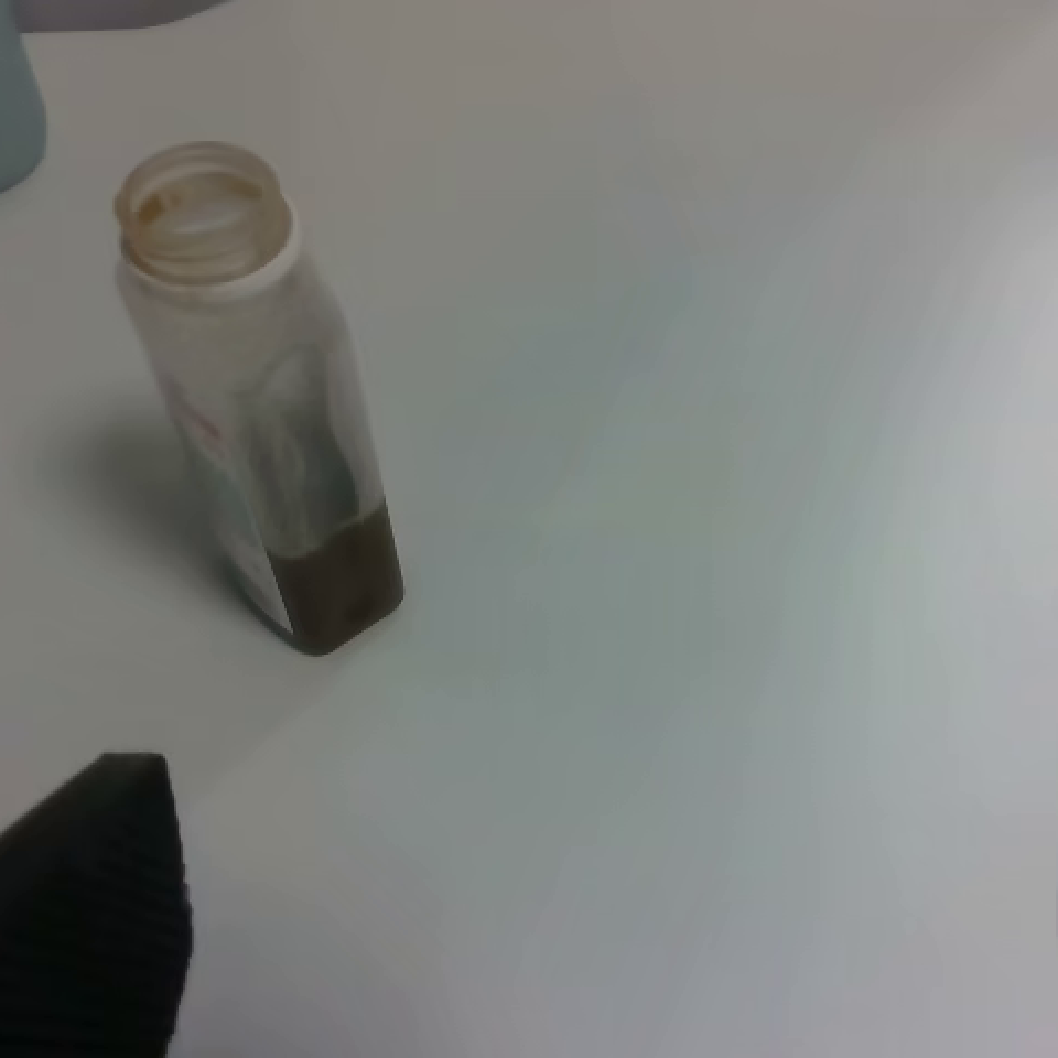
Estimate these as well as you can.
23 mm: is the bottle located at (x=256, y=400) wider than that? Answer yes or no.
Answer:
Yes.
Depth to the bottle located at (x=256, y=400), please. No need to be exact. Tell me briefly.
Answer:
About 333 mm from the camera.
